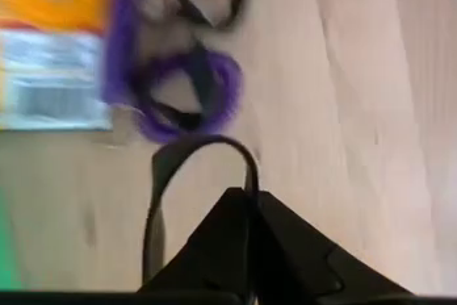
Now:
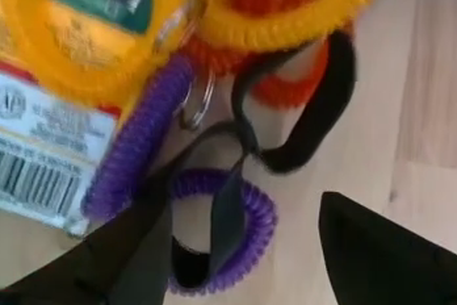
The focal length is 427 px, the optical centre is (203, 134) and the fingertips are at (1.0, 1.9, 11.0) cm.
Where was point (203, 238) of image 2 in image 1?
[191, 100]
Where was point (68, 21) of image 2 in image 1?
out of view
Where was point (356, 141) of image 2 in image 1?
out of view
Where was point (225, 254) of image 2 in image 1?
[212, 105]
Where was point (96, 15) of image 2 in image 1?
out of view
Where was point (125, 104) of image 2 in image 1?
[100, 20]
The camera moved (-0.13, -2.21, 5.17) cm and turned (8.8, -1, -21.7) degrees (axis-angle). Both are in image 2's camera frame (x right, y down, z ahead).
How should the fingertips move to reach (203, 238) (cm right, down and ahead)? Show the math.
Match in image 1: (191, 100)
Lens distortion: small
Without the rotation = (191, 100) rotated by (-8.8, 1, 21.7) degrees = (199, 164)
Parallax in y = 164 - 238 = -74 px
Pixels from centre = 164 - 134 = 30 px
Depth = (focal length · move down - pixels from centre · move ahead) / parallax = (427 · (-2.21) - 30 · 5.17) / (-74) = (-943.67 - 155.1) / (-74) = -1098.77 / (-74) = 14.8 cm
Right of the camera = (x - centre x) · depth / focal length = (203 - 203) · 14.8 / 427 = 0.0 cm
Down from the camera = (y - centre y) · depth / focal length = (238 - 134) · 14.8 / 427 = 3.6 cm
From the fingertips = (right, down, depth) - fingertips = (0.0, 3.6, 14.8) - (1.0, 1.9, 11.0) = (-1.0, 1.7, 3.8) cm
Would closing now pinch that exact spot? no
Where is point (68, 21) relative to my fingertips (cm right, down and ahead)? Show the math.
Match in image 1: out of view, so can't triangulate
Estimated depth ≈ 11.6 cm
Right of the camera = (x - centre x) · depth / focal length = (68 - 203) · 11.6 / 427 = -3.7 cm
Down from the camera = (y - centre y) · depth / focal length = (21 - 134) · 11.6 / 427 = -3.1 cm
From the fingertips = (right, down, depth) - fingertips = (-3.7, -3.1, 11.6) - (1.0, 1.9, 11.0) = (-4.7, -5.0, 0.6) cm
Would closing now pinch that exact spot? no
